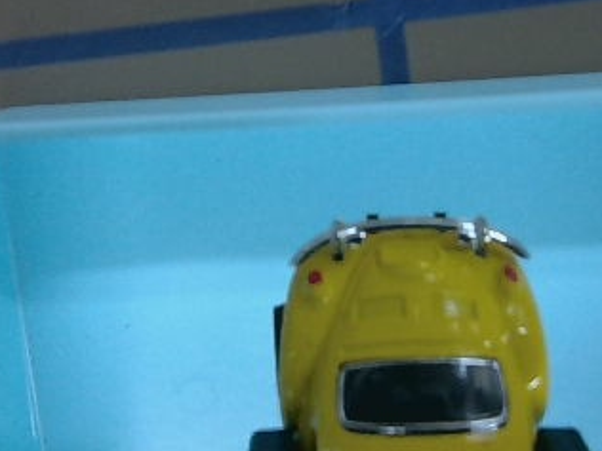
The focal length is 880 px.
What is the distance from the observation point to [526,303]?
149 mm

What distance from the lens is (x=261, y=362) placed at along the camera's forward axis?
1.072 feet

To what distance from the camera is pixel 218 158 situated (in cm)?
30.8

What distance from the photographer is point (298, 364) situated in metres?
0.15

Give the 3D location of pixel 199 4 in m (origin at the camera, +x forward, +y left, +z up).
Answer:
(0.297, 0.035, 0.075)

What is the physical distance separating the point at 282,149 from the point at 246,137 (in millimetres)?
13

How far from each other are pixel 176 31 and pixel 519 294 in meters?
0.19

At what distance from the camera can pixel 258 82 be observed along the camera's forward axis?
30.2 centimetres

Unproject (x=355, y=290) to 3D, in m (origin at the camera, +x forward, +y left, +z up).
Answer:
(0.149, -0.009, -0.011)

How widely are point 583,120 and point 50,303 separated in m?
0.20

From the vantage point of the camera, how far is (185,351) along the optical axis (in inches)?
12.97

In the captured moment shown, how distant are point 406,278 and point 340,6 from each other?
16.6cm

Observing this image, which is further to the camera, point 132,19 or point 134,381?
point 134,381

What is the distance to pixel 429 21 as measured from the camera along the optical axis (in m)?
0.29

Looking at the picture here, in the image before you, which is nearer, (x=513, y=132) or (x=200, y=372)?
(x=513, y=132)

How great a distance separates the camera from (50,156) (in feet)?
1.04

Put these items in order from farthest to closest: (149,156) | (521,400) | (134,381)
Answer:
(134,381), (149,156), (521,400)

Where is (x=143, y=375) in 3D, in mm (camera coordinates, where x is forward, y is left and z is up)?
(335, 58, -55)

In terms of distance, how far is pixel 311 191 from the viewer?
30.7cm

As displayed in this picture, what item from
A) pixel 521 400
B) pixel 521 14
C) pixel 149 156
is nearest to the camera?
pixel 521 400

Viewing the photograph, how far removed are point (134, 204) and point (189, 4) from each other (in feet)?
0.24

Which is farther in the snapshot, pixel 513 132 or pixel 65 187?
pixel 65 187

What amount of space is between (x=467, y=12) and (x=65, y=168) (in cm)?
15.0
